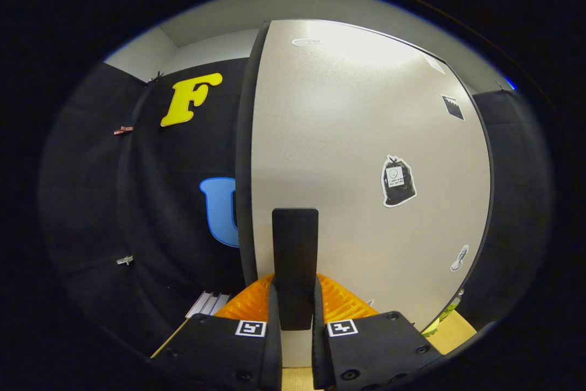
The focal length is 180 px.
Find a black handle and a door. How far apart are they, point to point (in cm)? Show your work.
Black handle: pixel (295, 261), depth ≈ 11.7 cm
Door: pixel (358, 163), depth ≈ 14.5 cm
Gap in the image plane ≈ 10.1 cm
Depth gap = 14.5 - 11.7 = 2.8 cm
Straight-line distance = √(gap in the image plane² + depth gap²) = √(10.1² + 2.8²) = 10.5 cm
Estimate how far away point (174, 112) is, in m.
0.52
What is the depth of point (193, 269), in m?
0.56
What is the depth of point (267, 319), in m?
0.08
